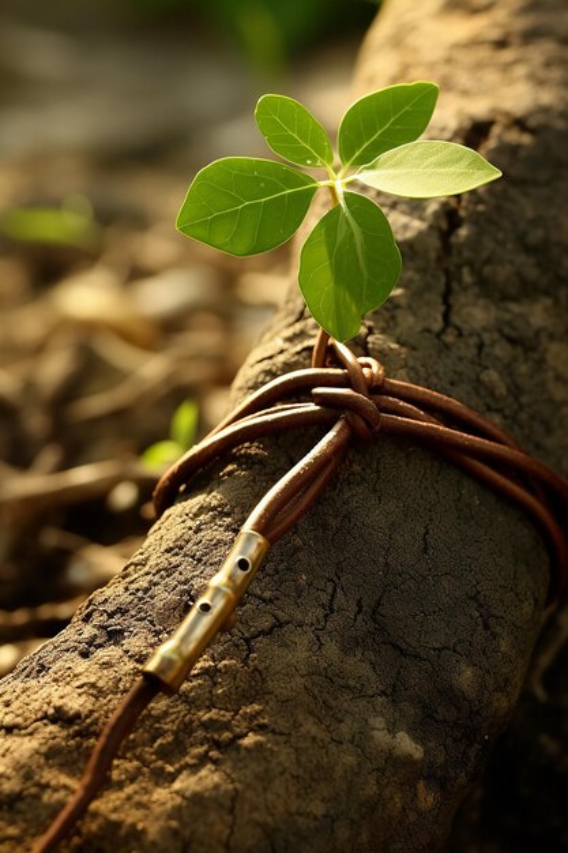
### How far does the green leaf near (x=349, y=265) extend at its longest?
From one end to the other, the green leaf near (x=349, y=265) is roughly 1.1 inches.

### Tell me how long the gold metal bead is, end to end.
In the real world, the longest dimension of the gold metal bead is about 1.2 inches.

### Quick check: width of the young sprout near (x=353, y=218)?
Width-wise, the young sprout near (x=353, y=218) comes in at 2.2 inches.

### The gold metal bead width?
The true width of the gold metal bead is 0.3 inches.

